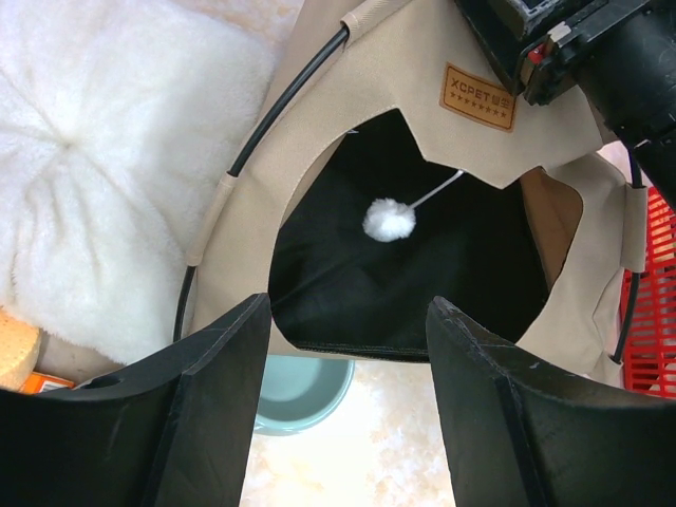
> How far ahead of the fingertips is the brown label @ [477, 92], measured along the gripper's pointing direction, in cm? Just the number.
18.5
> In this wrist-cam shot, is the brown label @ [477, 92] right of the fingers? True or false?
True
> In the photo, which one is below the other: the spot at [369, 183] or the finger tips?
The finger tips
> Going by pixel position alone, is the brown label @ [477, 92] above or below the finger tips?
Above
